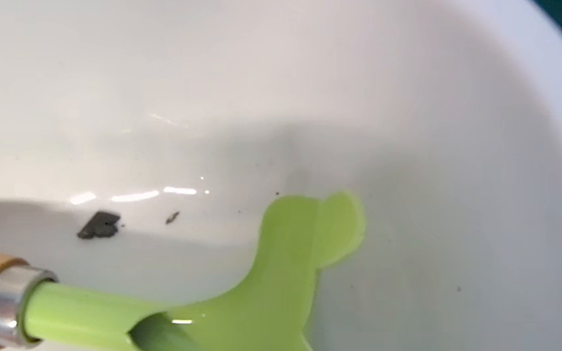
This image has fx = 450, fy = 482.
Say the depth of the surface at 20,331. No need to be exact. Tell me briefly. Depth: 102 millimetres.
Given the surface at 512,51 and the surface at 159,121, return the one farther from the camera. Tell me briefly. The surface at 159,121 is the more distant one.
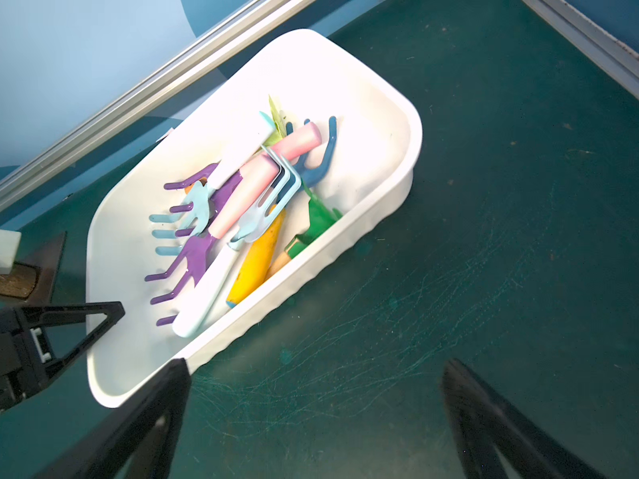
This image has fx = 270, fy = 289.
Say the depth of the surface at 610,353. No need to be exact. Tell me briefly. Depth: 179 millimetres.
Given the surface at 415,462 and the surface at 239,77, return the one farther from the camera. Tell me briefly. The surface at 239,77 is the more distant one.
